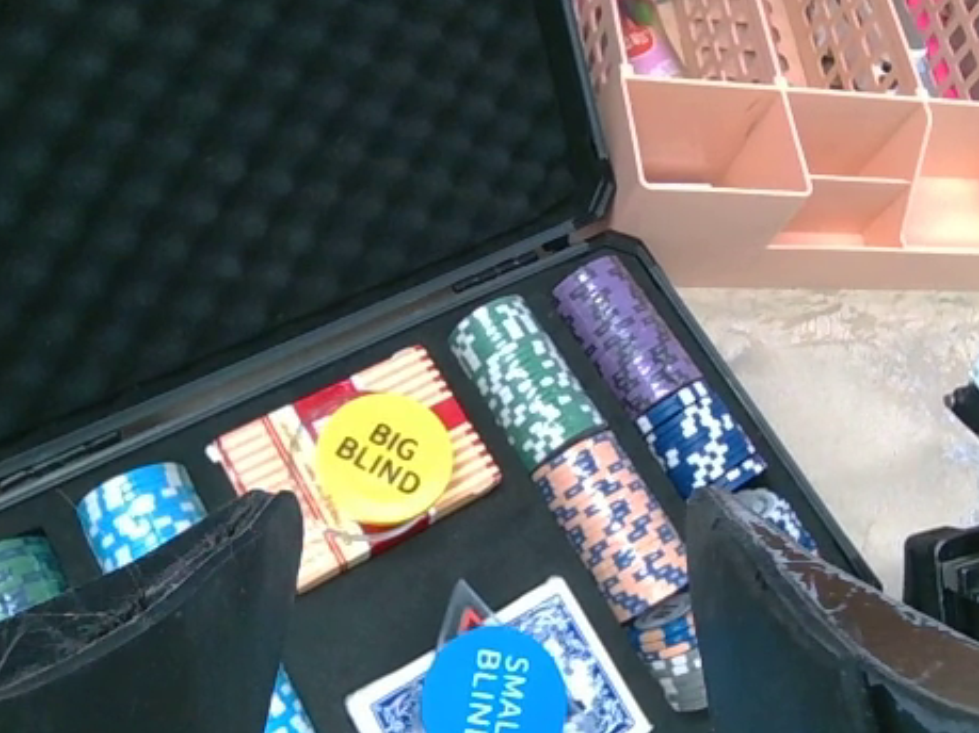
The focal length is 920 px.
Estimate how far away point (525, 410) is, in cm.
36.7
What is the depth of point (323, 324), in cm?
37.5
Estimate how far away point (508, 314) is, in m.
0.381
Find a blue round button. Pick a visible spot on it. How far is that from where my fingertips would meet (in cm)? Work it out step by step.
Where the fingertips would meet: pixel (490, 509), depth ≈ 14.8 cm
Blue round button: pixel (495, 695), depth ≈ 30.9 cm
Forward = object depth - fingertip depth = 30.9 - 14.8 = 16.1 cm
Right of the fingertips ≈ -0.7 cm
Down from the fingertips ≈ 9.0 cm
Distance = √(forward² + right² + down²) = √(16.1² + (-0.7)² + 9.0²) = 18.5 cm
